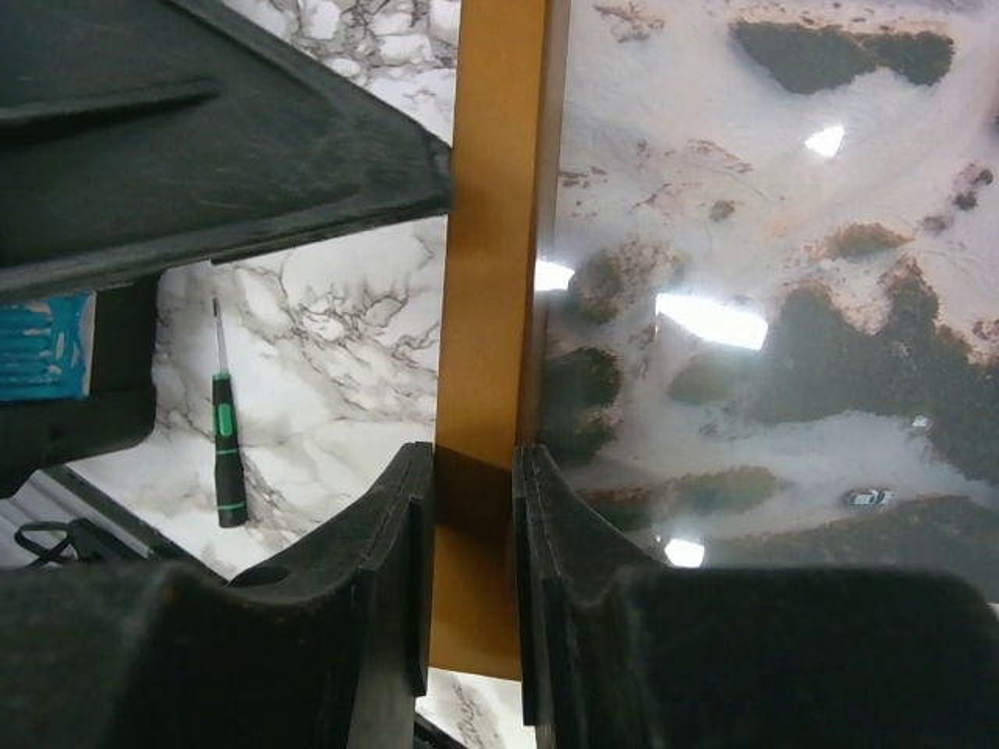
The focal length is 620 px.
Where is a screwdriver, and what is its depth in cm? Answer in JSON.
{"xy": [230, 482], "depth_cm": 39.1}
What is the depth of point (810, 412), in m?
0.246
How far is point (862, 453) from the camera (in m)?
0.240
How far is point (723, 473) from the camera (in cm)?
26.3
